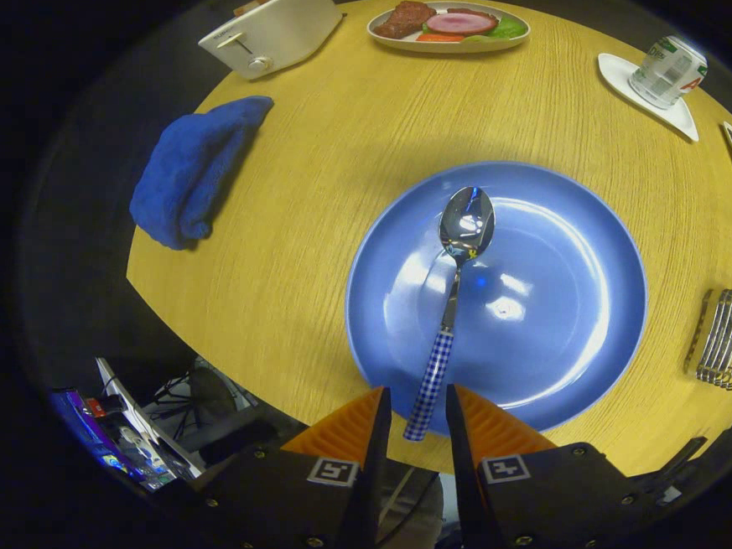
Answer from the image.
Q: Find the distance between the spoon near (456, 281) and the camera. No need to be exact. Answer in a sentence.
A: The camera is 0.17 m from the spoon near (456, 281).
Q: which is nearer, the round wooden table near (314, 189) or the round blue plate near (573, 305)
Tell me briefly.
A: Going with the round blue plate.
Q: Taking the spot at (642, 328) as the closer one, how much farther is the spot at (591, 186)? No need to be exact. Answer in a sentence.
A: I'd say 0.04 m.
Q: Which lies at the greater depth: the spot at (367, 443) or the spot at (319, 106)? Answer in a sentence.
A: My answer is the spot at (319, 106).
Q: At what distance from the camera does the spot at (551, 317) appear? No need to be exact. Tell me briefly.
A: Somewhere near 0.15 m.
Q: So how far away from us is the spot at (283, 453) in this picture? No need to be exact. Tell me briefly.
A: Close to 0.07 m.
